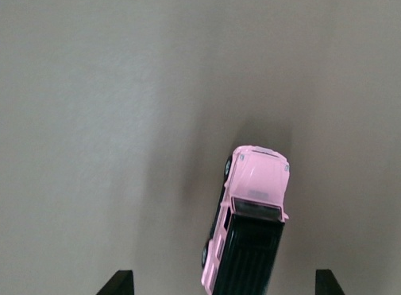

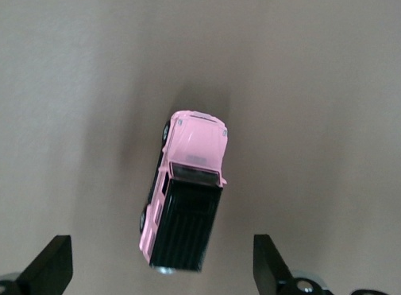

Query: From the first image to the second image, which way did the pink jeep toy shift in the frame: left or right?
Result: left
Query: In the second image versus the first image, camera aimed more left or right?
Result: right
